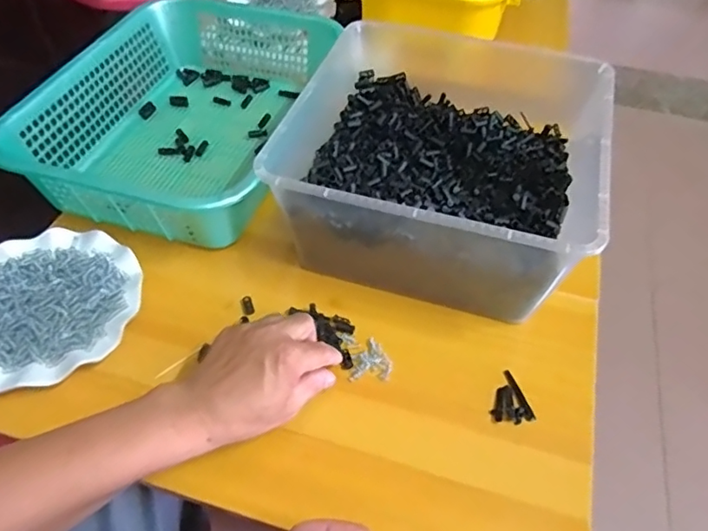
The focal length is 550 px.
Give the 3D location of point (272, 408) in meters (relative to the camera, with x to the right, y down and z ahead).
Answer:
(-0.062, 0.109, 0.422)

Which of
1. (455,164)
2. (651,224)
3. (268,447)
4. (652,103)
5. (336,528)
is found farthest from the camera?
(652,103)

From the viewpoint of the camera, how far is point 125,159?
69.9 cm

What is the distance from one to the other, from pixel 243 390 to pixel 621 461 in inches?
31.71

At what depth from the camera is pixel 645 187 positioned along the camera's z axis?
1.344 metres

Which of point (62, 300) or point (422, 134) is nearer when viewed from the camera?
point (62, 300)

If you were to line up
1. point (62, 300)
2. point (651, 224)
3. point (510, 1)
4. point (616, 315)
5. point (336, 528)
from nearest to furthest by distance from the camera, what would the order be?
point (336, 528), point (62, 300), point (510, 1), point (616, 315), point (651, 224)

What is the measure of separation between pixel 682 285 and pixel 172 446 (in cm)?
121.9

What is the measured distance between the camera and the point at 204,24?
78.9 cm

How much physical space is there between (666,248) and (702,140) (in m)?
0.417

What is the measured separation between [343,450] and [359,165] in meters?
0.305

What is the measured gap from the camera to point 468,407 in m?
0.488

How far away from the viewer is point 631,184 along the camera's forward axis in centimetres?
134.2

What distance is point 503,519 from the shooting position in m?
0.433

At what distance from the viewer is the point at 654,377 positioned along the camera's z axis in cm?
101.4

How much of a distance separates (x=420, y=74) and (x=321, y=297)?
0.478 meters

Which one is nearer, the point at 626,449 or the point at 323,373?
the point at 323,373

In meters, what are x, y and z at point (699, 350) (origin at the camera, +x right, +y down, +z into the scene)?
(0.732, 0.181, 1.173)

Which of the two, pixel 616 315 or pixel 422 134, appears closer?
pixel 422 134

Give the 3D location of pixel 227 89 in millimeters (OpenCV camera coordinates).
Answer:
(-182, -253, 796)

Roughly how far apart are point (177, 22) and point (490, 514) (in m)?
0.731

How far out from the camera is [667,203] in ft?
4.395

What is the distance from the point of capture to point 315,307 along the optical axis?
0.550 meters
